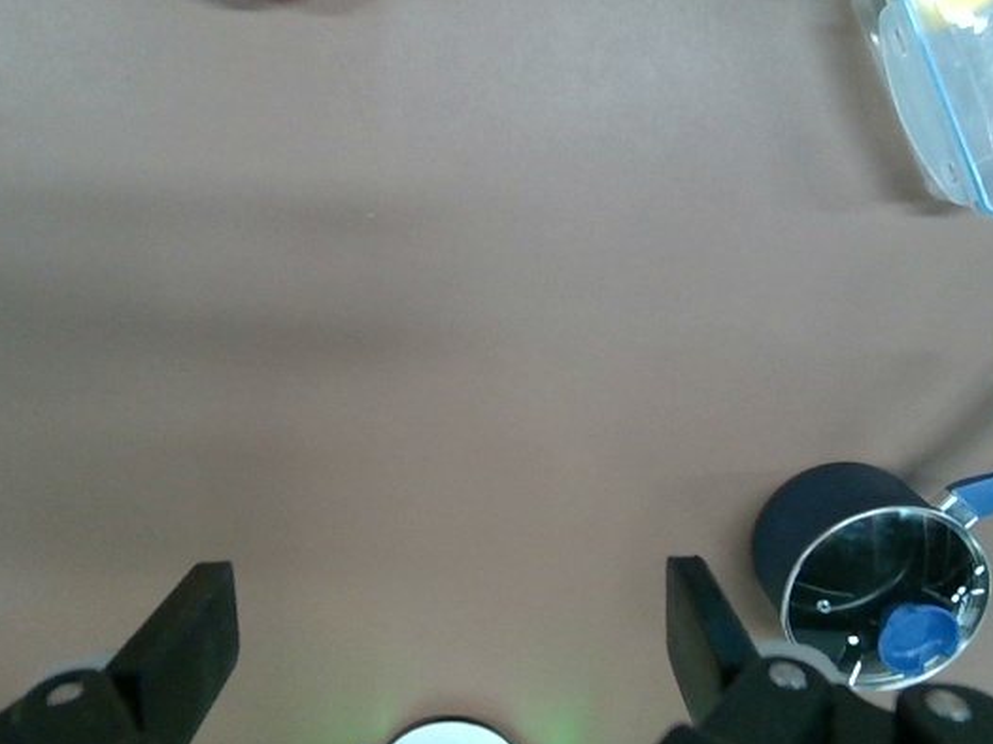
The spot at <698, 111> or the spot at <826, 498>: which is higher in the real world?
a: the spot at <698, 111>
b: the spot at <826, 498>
b
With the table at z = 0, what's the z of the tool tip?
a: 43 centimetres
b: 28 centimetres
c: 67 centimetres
a
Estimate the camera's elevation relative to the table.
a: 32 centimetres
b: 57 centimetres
b
